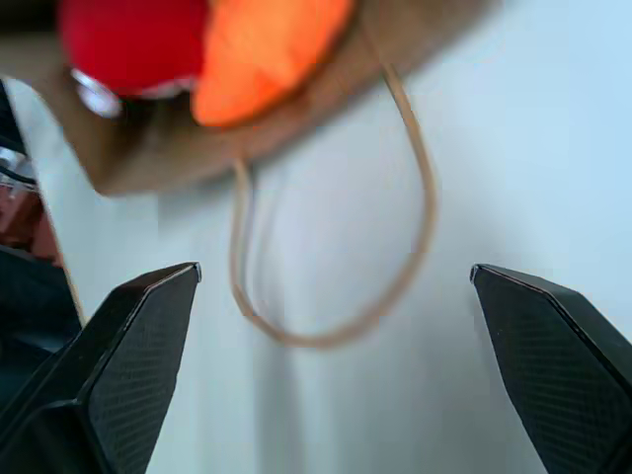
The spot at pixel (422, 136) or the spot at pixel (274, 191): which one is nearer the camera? spot at pixel (422, 136)
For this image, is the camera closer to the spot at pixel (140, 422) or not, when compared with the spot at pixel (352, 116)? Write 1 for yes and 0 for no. 1
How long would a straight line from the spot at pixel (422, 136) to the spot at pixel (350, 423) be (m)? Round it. 0.10
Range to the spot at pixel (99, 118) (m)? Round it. 0.18
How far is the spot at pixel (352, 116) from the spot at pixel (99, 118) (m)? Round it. 0.12
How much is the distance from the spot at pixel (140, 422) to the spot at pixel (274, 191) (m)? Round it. 0.12
